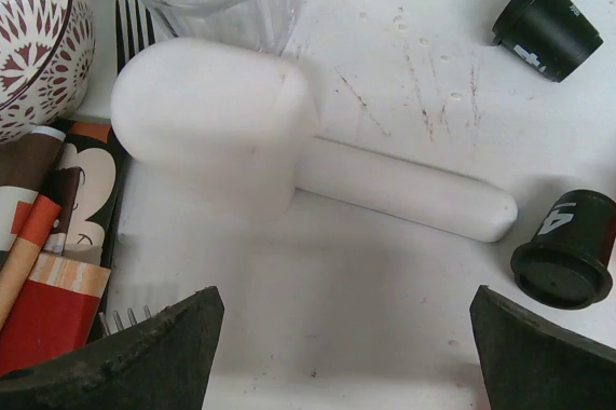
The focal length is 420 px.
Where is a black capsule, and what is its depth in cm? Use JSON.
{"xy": [566, 249], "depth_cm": 15.5}
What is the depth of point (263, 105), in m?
0.172
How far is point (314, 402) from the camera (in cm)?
17.6
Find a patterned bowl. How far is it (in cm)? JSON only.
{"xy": [16, 54], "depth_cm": 21.7}
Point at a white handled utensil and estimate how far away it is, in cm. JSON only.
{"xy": [222, 119], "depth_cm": 17.1}
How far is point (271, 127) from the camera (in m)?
0.171
